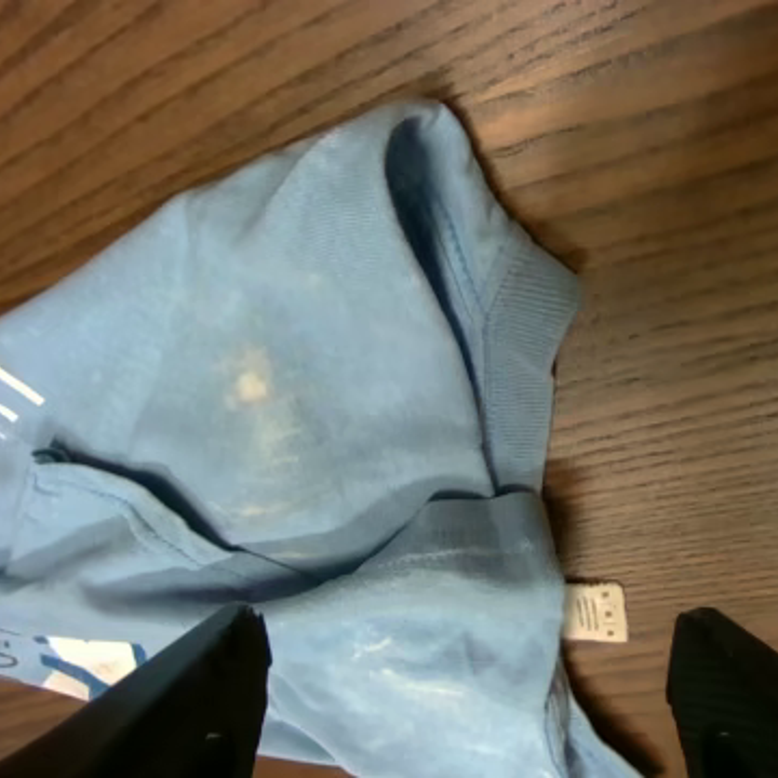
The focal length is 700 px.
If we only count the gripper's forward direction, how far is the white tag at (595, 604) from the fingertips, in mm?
Looks like 99 mm.

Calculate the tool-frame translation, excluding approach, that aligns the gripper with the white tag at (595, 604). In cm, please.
It's 3.9 cm right and 8.1 cm down.

